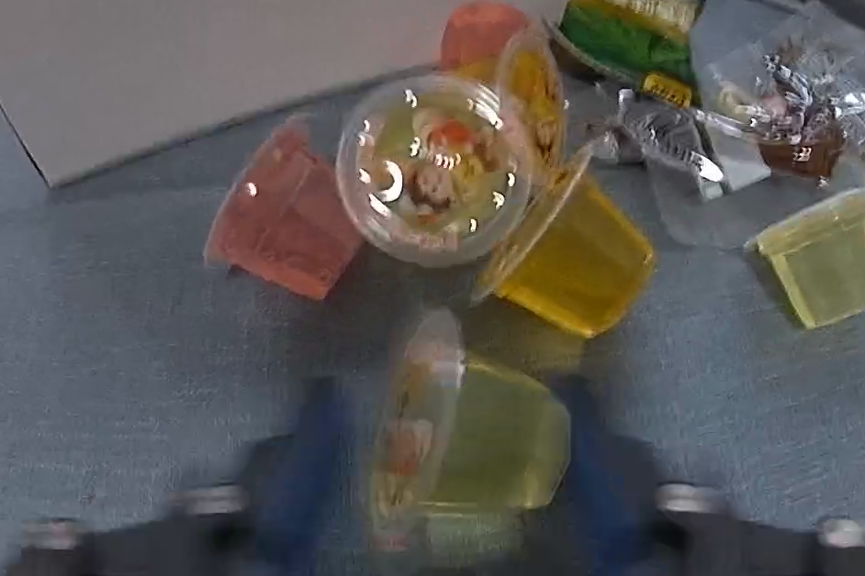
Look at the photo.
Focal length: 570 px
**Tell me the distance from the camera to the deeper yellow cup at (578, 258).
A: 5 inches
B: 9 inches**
A

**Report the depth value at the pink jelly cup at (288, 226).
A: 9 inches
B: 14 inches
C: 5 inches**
C

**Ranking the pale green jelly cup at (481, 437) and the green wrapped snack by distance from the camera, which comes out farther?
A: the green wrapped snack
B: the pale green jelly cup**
A

